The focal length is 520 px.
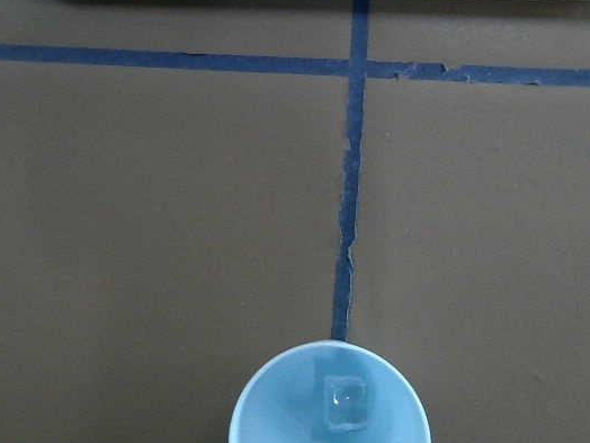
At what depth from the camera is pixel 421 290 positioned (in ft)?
0.932

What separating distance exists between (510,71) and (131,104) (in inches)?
8.57

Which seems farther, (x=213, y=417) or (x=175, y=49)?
(x=175, y=49)

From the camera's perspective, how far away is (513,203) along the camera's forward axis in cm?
28.5

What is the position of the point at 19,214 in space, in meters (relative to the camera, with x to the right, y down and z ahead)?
(-0.160, -0.004, 0.302)

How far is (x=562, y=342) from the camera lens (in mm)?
277

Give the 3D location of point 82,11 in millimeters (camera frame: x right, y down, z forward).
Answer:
(-127, -125, 311)

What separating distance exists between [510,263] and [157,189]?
0.201 meters

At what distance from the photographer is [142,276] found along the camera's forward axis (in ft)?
0.966

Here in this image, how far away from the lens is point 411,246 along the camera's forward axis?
0.940 ft

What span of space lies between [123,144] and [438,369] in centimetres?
21.7

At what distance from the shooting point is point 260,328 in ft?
0.944

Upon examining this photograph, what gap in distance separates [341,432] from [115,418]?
0.125 metres

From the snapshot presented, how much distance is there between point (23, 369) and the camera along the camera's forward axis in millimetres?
294

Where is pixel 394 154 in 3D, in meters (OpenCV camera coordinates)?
(0.056, -0.037, 0.292)

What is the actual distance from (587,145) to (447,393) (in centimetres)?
15.5

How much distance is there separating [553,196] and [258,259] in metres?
0.166

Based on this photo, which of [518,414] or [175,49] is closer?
[518,414]

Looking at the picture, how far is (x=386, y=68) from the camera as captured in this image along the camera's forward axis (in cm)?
29.6

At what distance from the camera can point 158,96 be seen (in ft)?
0.995
